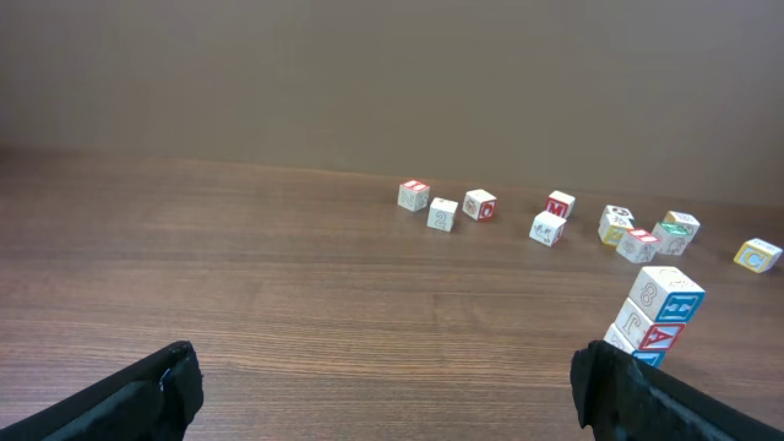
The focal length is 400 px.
**Question:** How far does the small whitish wooden letter cube at <414, 190> sit from the gripper fingertips?
**Answer:** 43.7 centimetres.

